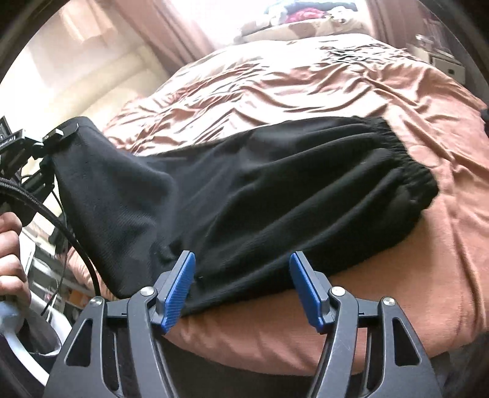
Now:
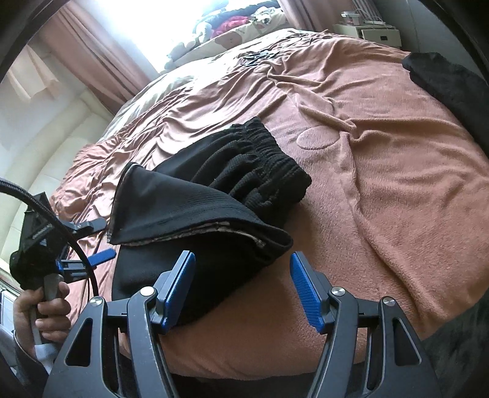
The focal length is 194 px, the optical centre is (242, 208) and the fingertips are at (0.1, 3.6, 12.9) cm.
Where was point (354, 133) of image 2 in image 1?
[452, 163]
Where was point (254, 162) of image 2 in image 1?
[397, 160]
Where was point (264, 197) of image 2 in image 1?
[410, 195]
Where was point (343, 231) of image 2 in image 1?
[447, 242]
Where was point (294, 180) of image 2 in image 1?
[434, 189]
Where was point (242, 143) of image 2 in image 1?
[382, 139]
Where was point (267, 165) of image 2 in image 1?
[410, 168]
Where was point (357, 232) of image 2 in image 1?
[455, 246]
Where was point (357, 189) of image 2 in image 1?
[457, 212]
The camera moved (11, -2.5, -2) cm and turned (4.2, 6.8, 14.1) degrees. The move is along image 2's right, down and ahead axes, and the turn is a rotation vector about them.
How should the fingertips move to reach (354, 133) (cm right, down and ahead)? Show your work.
Match in image 1: (452, 163)
Lens distortion: too large to triangulate
Estimated depth ≈ 18.5 cm
Right of the camera ≈ 13.0 cm
Down from the camera ≈ -8.7 cm
Offset = (right, down, depth) - fingertips = (13.0, -8.7, 18.5) - (0.1, 3.6, 12.9) = (12.9, -12.3, 5.6) cm
Would the fingertips close on that exact spot? no
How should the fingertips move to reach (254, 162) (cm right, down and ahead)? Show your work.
Match in image 1: (397, 160)
Lens distortion: too large to triangulate
Estimated depth ≈ 18.2 cm
Right of the camera = (x - centre x) · depth / focal length = (254 - 242) · 18.2 / 194 = 1.1 cm
Down from the camera = (y - centre y) · depth / focal length = (162 - 208) · 18.2 / 194 = -4.3 cm
Offset = (right, down, depth) - fingertips = (1.1, -4.3, 18.2) - (0.1, 3.6, 12.9) = (1.0, -7.9, 5.3) cm
Would the fingertips close on that exact spot? no
